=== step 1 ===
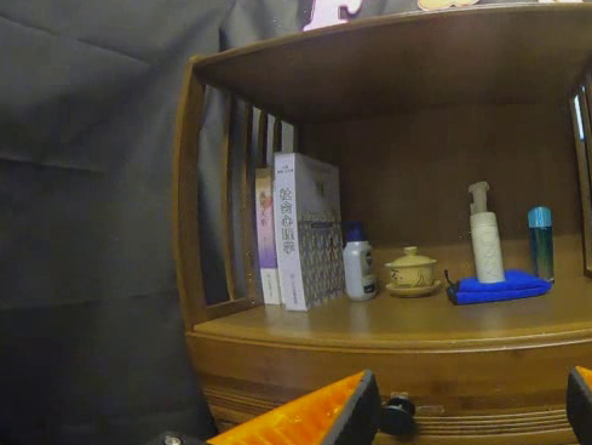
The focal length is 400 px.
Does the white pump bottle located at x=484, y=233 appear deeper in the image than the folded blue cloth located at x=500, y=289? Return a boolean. True
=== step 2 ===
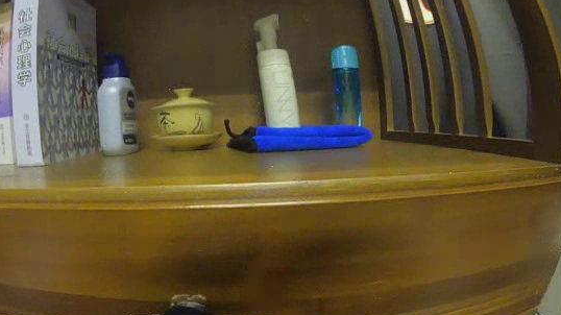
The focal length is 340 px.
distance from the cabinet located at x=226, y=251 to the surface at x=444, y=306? 142mm.
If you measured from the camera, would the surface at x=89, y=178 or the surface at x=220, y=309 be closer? The surface at x=220, y=309.
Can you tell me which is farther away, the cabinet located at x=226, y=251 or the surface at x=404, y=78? The surface at x=404, y=78.
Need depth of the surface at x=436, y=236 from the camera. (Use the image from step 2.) 168mm.
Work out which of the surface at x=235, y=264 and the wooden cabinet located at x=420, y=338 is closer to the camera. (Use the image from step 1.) The wooden cabinet located at x=420, y=338.
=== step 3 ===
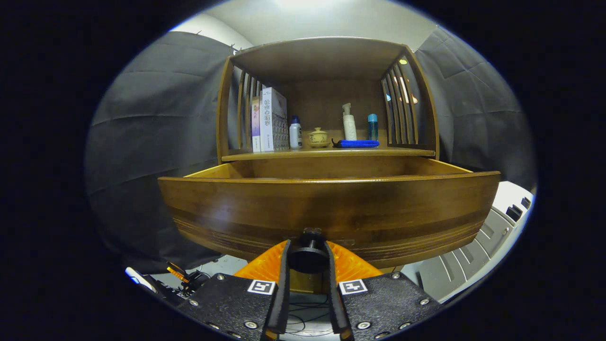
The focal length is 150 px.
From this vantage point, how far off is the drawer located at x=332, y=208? 144mm.
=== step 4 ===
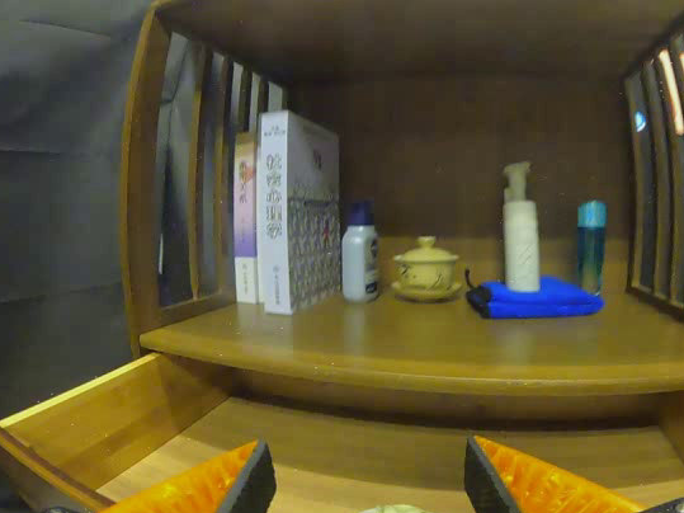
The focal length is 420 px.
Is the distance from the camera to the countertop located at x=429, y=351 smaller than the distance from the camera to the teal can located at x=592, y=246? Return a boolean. True
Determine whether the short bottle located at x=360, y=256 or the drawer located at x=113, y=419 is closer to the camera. The drawer.
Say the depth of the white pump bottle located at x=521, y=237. 453mm.
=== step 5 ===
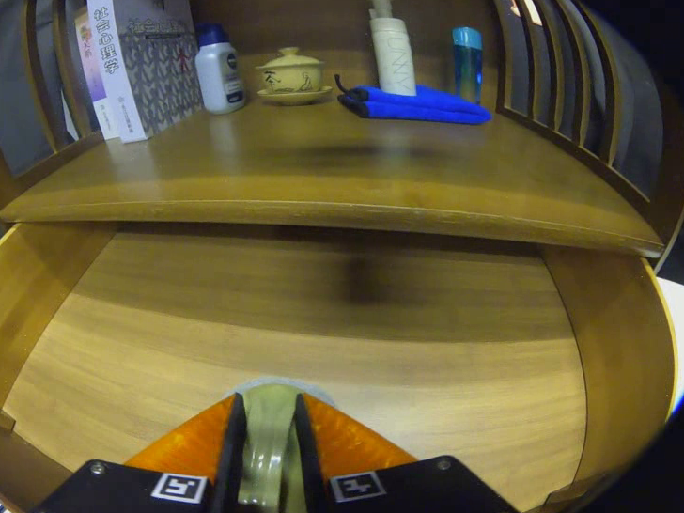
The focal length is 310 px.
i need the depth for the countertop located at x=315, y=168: 161mm.
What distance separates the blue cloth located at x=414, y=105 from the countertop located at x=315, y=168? 166mm.
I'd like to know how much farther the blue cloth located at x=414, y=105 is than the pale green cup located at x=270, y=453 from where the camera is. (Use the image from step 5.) 157mm.
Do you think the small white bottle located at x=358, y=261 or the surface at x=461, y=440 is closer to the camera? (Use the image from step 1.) The surface at x=461, y=440.
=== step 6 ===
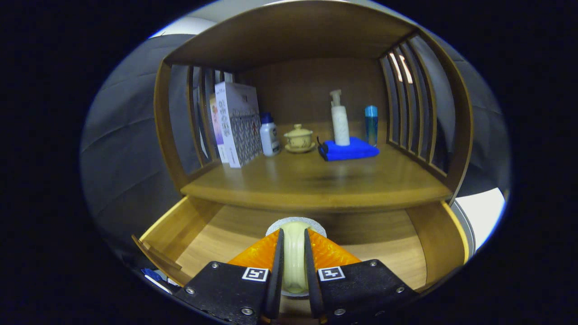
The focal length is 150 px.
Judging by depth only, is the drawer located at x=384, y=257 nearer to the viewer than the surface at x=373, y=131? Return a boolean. True
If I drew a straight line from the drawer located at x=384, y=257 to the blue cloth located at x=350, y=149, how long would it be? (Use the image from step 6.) 278mm.
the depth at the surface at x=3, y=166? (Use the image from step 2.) 273mm.
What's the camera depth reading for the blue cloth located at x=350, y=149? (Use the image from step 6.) 330mm.
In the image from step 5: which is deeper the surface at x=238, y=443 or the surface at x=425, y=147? The surface at x=425, y=147.
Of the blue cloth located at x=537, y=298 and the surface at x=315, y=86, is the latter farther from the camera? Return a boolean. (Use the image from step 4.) True
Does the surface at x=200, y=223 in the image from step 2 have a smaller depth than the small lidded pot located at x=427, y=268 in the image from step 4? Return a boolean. True
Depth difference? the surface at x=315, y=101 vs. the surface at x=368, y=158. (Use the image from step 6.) 112mm.
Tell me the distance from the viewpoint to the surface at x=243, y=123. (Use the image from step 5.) 247mm.
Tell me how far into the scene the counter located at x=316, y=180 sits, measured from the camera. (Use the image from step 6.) 249mm.
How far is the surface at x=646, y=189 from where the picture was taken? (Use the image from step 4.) 433mm.
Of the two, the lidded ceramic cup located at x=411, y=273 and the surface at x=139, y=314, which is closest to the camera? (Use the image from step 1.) The lidded ceramic cup located at x=411, y=273.
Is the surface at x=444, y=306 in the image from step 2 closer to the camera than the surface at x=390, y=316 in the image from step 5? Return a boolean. True
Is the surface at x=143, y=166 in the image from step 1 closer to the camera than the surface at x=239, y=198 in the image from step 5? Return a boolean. False
